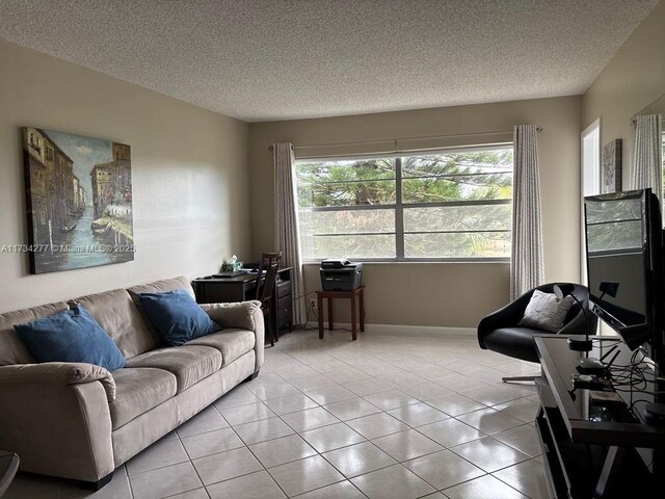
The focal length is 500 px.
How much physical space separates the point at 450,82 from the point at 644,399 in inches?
128

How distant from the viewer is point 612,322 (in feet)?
7.48

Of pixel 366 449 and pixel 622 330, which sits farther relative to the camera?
pixel 366 449

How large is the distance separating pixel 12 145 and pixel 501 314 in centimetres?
372

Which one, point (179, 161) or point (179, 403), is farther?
point (179, 161)

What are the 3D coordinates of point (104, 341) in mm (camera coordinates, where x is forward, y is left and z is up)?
(3092, 1424, -574)

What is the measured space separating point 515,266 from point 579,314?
1.53 m

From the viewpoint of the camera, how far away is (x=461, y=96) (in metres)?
4.87

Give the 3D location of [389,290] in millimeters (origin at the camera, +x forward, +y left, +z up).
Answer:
(5727, -655, -475)

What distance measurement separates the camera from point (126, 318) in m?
3.62

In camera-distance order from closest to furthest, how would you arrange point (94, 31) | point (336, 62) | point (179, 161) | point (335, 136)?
point (94, 31) → point (336, 62) → point (179, 161) → point (335, 136)

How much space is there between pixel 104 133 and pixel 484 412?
3477 millimetres

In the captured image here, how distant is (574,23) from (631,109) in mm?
732

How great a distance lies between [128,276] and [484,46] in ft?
10.6

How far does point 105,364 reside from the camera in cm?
300

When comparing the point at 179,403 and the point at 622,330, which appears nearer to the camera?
the point at 622,330

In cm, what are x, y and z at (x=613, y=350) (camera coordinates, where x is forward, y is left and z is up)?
(248, -141, -51)

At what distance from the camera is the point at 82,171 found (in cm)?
361

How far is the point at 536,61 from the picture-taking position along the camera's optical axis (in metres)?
3.82

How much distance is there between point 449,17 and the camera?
2916mm

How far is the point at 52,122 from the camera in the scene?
134 inches

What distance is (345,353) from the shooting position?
486 cm

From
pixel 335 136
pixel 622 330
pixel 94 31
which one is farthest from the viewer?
pixel 335 136
